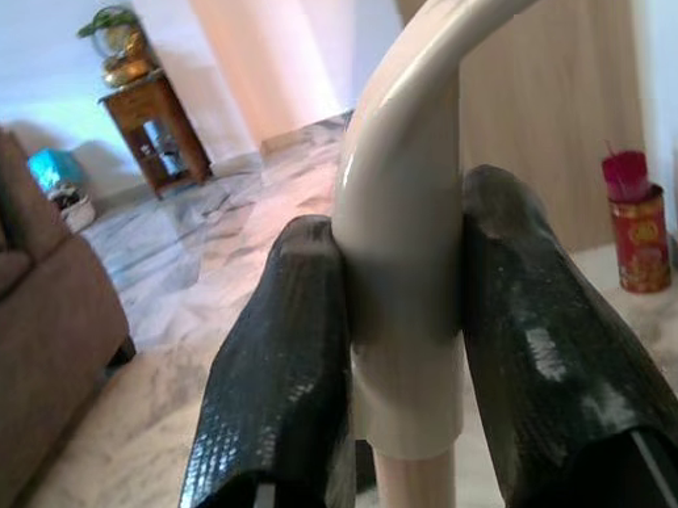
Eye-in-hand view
[INFO] the dustpan located at (414,247) z distance from camera (millimeters): 78
[INFO] depth at the spot at pixel (447,154) (millimeters): 72
[INFO] depth order the spot at pixel (425,286) vs the spot at pixel (446,436) - farther: spot at pixel (446,436)
[INFO] the spot at pixel (434,160) distance from lens (millimeters): 72
[INFO] the dustpan located at (414,247)–the spot at pixel (447,154) distance (millimeters): 14
[INFO] deeper of the spot at pixel (423,414) and the spot at pixel (453,189): spot at pixel (423,414)
[INFO] distance from the spot at pixel (425,286) to the spot at pixel (434,160) (millimeters): 21
[INFO] true distance the spot at pixel (446,436) to the spot at pixel (453,189) (millimeters): 56
